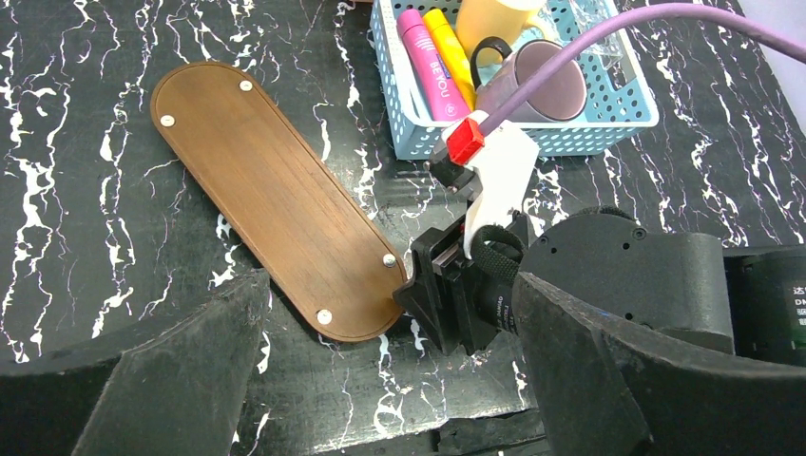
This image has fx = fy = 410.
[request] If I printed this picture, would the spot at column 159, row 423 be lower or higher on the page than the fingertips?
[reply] lower
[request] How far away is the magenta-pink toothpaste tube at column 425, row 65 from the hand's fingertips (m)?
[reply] 0.373 m
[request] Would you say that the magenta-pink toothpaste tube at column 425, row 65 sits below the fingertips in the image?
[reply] no
